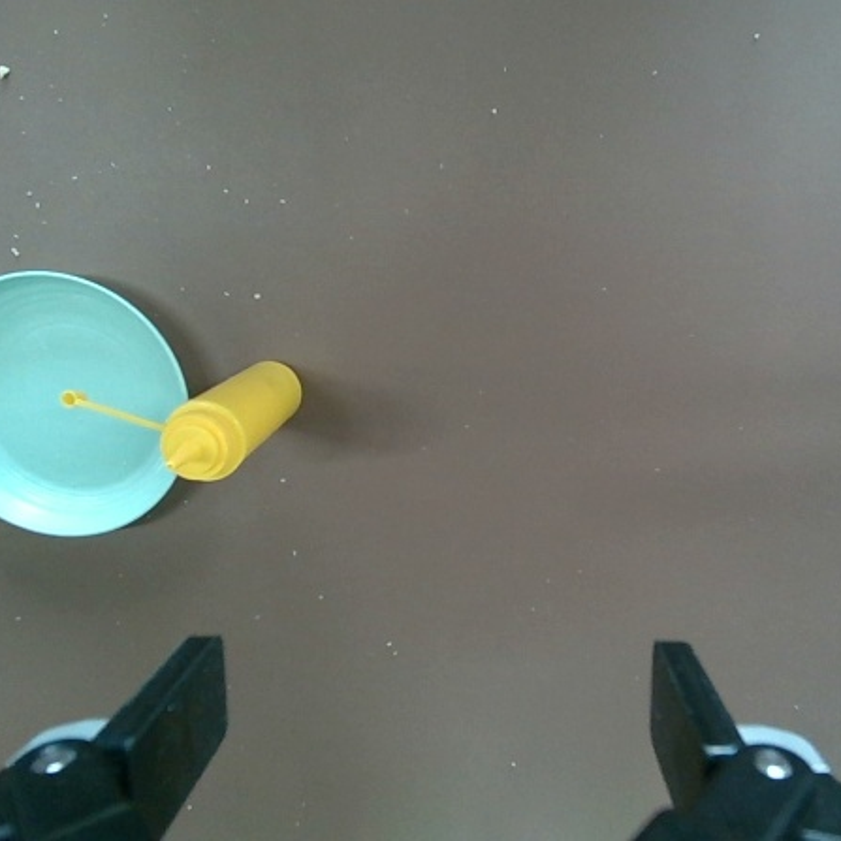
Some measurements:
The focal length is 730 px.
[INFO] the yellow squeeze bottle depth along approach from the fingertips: 24.6 centimeters.
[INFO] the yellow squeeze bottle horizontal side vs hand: Left.
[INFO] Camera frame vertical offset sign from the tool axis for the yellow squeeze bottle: Up.
